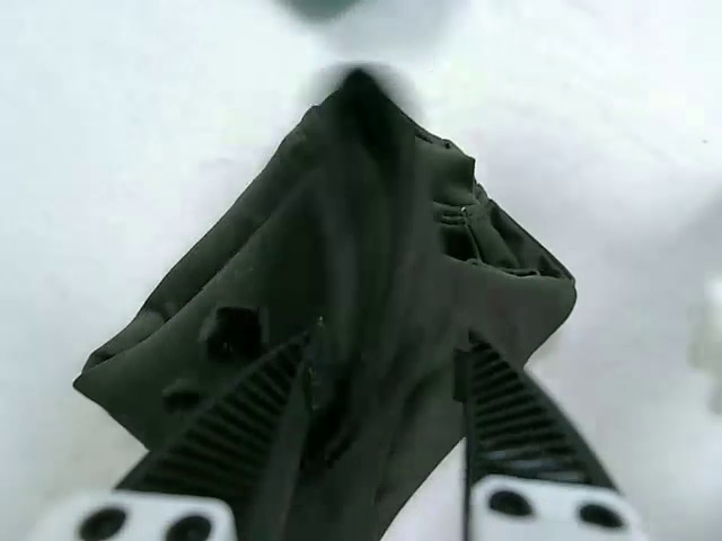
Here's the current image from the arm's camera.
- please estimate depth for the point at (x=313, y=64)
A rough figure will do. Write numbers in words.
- One hundred ninety-nine millimetres.
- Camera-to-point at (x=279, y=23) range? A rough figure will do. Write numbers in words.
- One hundred ninety-nine millimetres.
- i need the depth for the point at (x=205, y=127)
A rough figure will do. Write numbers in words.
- Two hundred three millimetres.
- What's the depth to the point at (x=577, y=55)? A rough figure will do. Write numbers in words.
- One hundred ninety-three millimetres.
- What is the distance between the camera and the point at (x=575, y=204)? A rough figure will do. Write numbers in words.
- One hundred ninety-six millimetres.
